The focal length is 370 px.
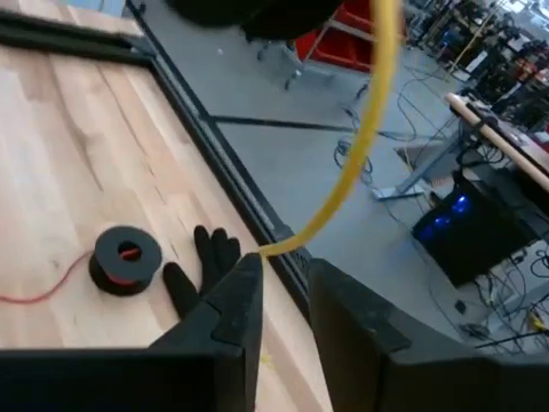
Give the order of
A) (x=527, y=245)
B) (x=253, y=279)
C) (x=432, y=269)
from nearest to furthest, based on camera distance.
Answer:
(x=253, y=279) < (x=527, y=245) < (x=432, y=269)

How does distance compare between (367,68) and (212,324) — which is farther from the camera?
(367,68)

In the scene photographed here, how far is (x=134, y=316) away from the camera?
36.2 cm

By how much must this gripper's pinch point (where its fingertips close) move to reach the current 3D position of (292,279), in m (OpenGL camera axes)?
(0.018, -0.077, -0.378)

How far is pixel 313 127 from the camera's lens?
9.247 feet

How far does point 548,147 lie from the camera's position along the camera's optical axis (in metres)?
2.435

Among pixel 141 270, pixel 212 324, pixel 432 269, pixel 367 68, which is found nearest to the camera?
pixel 212 324

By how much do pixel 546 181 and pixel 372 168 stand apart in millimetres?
1153

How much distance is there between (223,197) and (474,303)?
2219 millimetres

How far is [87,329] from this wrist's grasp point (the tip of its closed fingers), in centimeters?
29.8

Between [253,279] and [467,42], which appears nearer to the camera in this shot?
[253,279]

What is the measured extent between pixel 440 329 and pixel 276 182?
3.755 feet

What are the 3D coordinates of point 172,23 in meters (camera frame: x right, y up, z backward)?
(-0.782, 1.389, -2.780)

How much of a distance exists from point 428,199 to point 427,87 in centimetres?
297.0

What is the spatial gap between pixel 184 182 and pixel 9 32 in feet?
1.125

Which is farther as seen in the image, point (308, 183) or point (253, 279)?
point (308, 183)

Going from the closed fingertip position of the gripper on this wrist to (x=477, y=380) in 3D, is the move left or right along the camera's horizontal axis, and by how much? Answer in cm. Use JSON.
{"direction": "right", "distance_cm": 1.8}

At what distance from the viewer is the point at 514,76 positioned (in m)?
4.602

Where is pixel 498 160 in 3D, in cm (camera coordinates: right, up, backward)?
(135.4, 27.5, -233.0)

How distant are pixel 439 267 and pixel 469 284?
0.219 m

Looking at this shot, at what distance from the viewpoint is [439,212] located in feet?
7.927

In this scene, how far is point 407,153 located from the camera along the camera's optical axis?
3.404m

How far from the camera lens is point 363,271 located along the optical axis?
194.4cm

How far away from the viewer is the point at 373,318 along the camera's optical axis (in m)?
0.070

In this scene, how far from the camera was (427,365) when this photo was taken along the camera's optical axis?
0.050 metres

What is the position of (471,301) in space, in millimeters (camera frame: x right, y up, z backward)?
(1181, -574, -2290)

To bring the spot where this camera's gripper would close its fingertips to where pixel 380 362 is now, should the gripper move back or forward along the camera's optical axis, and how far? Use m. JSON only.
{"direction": "back", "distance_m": 0.047}
